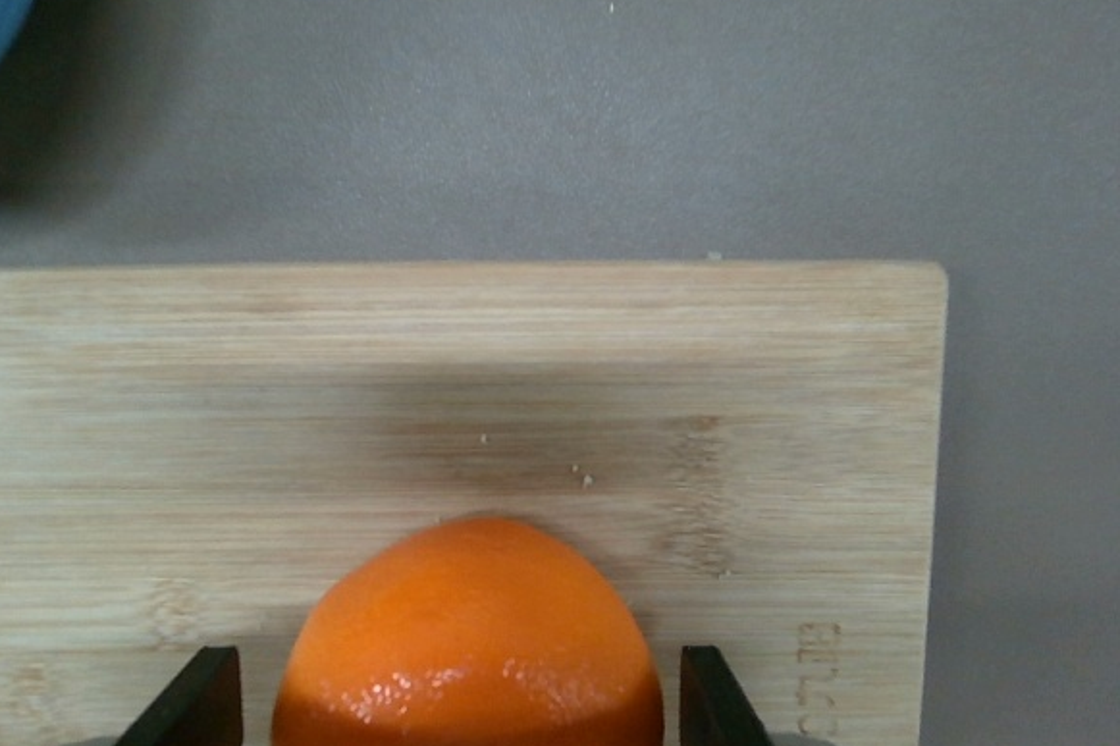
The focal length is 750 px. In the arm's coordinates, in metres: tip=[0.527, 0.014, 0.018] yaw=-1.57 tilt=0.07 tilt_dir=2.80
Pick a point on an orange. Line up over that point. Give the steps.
Orange: pixel (469, 683)
Spot straight below the gripper: (462, 662)
Error right in the picture ≈ 0.005 m
Error up in the picture ≈ 0.017 m, after correcting for the viewing angle (in raw pixels, the point is below the landing spot)
Picture right, in the arm's axes = (cos(yaw), sin(yaw)) = (cos(-1.57), sin(-1.57)) = (0.001, -1.000)
Picture up, in the arm's axes = (-sin(yaw), cos(yaw)) = (1.000, 0.001)
Move = error right · picture right + error up · picture up = 0.005 · (0.001, -1.000) + 0.017 · (1.000, 0.001) = (0.017, -0.005) m
New position = tip + move = (0.527, 0.014) + (0.017, -0.005) = (0.544, 0.009) m
Length of the move = √(0.017² + (-0.005)²) = 0.018 m
Lined up before the move (within 0.02 m)? 0.018 < 0.02, so yes
